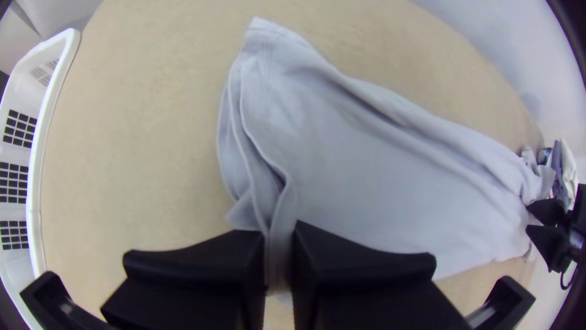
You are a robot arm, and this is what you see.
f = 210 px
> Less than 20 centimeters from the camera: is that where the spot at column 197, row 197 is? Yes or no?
yes
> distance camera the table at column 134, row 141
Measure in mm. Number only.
131
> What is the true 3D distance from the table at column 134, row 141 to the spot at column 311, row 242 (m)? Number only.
0.142
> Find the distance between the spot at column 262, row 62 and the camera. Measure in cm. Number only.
13.7
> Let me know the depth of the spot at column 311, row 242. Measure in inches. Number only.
2.6
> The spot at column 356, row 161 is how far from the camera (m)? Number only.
0.140
